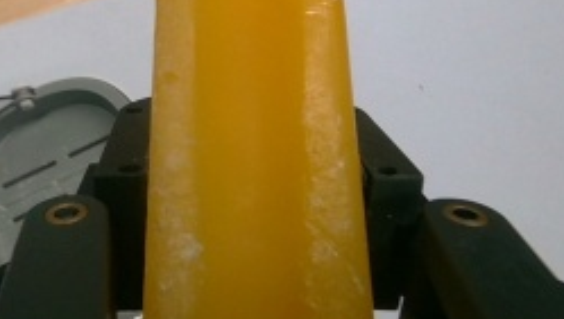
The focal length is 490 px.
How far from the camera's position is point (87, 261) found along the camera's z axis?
64mm

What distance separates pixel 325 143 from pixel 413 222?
0.022m

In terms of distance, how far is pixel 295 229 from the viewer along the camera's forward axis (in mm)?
74

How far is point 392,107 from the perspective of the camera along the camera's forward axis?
30.1 cm

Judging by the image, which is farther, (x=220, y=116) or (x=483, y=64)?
(x=483, y=64)

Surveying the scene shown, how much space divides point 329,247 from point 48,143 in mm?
170

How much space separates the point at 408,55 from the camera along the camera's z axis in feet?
1.051

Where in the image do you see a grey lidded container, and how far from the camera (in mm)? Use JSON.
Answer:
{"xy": [23, 168], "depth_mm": 200}

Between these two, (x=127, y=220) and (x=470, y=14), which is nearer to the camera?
(x=127, y=220)

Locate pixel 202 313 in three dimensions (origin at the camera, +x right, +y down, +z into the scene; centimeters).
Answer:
(-1.1, 2.2, 6.9)

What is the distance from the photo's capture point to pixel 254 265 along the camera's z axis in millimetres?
72

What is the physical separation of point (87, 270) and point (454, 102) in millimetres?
286

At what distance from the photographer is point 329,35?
0.272 ft

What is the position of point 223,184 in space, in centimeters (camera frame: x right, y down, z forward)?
(-0.9, 0.4, 7.4)

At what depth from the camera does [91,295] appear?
5.8 cm

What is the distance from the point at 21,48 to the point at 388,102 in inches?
8.35

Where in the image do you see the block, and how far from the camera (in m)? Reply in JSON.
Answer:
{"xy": [252, 173], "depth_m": 0.075}

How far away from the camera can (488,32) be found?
344 millimetres
